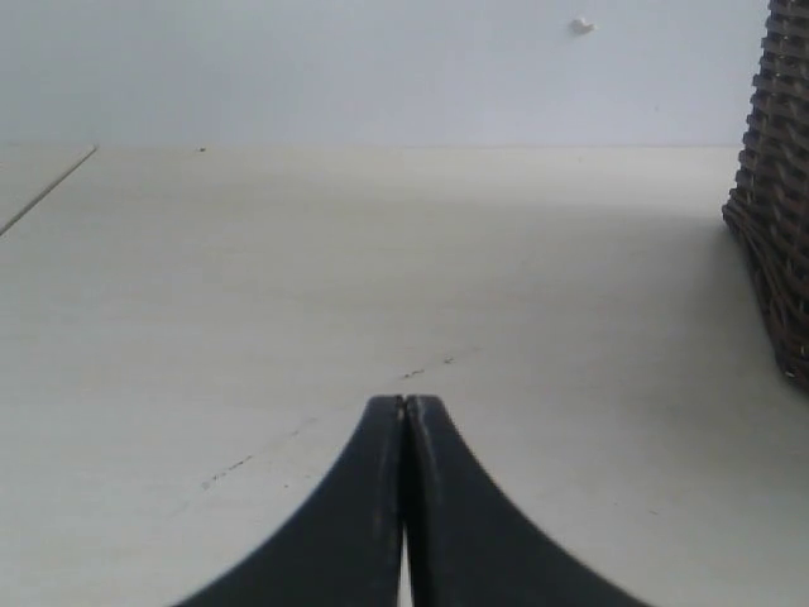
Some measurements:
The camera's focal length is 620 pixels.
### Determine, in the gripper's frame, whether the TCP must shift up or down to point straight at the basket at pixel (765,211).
down

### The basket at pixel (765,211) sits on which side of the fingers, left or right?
right

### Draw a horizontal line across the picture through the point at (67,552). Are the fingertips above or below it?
above

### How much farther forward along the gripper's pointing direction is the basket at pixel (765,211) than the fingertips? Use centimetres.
34.6 cm

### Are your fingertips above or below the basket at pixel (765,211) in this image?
below

